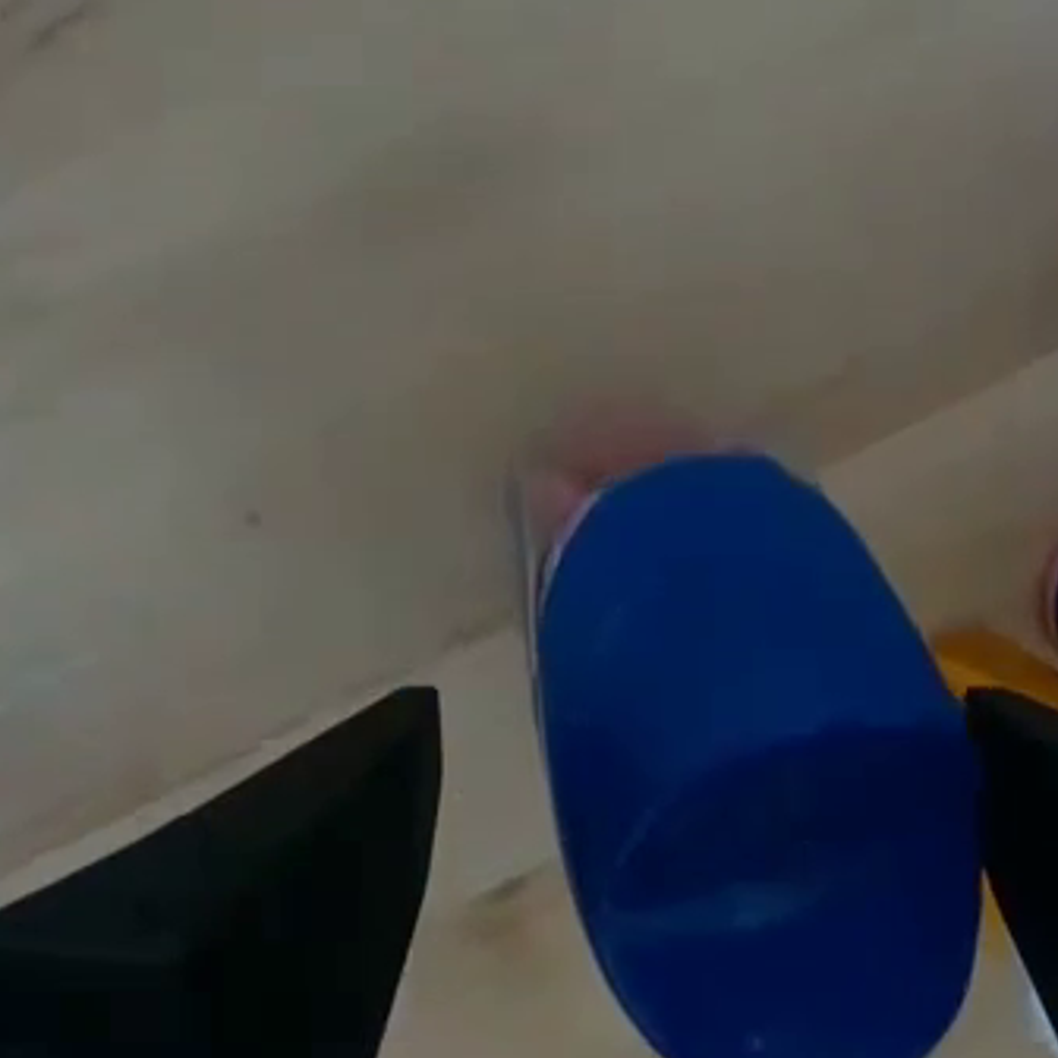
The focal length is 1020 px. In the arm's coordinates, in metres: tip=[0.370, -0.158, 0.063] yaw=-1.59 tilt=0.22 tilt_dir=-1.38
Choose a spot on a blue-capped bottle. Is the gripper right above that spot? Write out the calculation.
Blue-capped bottle: at (757, 773)
Spot straight below the gripper: (715, 737)
Gap right in the image ≈ -0.003 m
Gap up in the image ≈ 0.008 m (measured parallel to the ground, though from here the point appears below the landing spot)
Image right, in the arm's axes = (cos(yaw), sin(yaw)) = (cos(-1.59), sin(-1.59)) = (-0.019, -1.000)
Image up, in the arm's axes = (-sin(yaw), cos(yaw)) = (1.000, -0.019)
Move = gap right × image right + gap up × image up = -0.003 × (-0.019, -1.000) + 0.008 × (1.000, -0.019) = (0.008, 0.003) m
New position = tip + move = (0.370, -0.158) + (0.008, 0.003) = (0.378, -0.155) m
Distance to move = √(0.008² + 0.003²) = 0.009 m
Lined up (within 0.02 m)? 0.009 < 0.02, so yes
